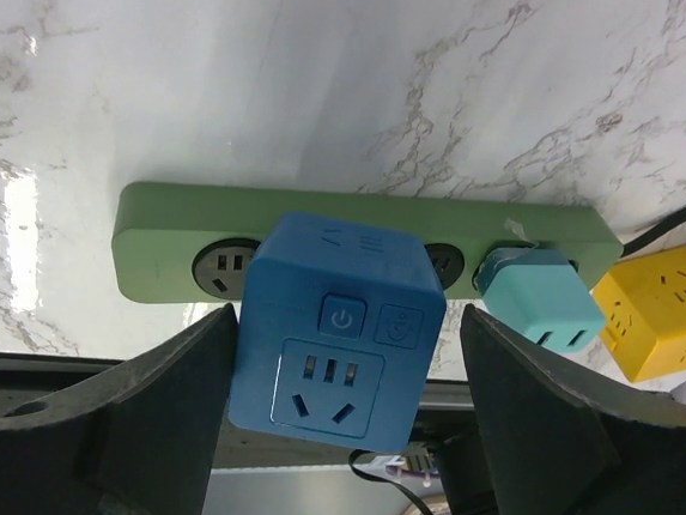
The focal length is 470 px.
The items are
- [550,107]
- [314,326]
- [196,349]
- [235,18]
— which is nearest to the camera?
[196,349]

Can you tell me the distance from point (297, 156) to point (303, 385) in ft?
0.332

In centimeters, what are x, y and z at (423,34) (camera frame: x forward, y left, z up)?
(17.1, -3.0, 8.3)

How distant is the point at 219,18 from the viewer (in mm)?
156

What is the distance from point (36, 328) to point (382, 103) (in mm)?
212

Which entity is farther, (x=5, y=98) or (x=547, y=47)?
(x=547, y=47)

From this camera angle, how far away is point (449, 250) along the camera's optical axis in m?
0.214

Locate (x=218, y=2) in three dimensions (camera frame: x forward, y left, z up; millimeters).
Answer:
(152, 41, 84)

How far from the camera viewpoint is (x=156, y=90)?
0.169 m

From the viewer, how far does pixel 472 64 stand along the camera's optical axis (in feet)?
0.602

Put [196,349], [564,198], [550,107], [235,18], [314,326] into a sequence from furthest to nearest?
1. [564,198]
2. [550,107]
3. [235,18]
4. [314,326]
5. [196,349]

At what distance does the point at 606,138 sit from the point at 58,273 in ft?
0.894

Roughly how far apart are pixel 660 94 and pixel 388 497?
1.698 feet

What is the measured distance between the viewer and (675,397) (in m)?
0.561

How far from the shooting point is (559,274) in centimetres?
21.2

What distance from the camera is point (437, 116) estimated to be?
0.199 m

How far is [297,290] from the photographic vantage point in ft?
0.436

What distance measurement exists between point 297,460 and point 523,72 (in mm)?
370

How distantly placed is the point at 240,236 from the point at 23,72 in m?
0.091

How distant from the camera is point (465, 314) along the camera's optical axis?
143mm

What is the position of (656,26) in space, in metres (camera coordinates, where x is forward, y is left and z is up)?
(0.186, -0.129, 0.095)

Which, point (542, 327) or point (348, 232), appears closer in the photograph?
point (348, 232)

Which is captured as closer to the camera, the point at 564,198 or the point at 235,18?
the point at 235,18
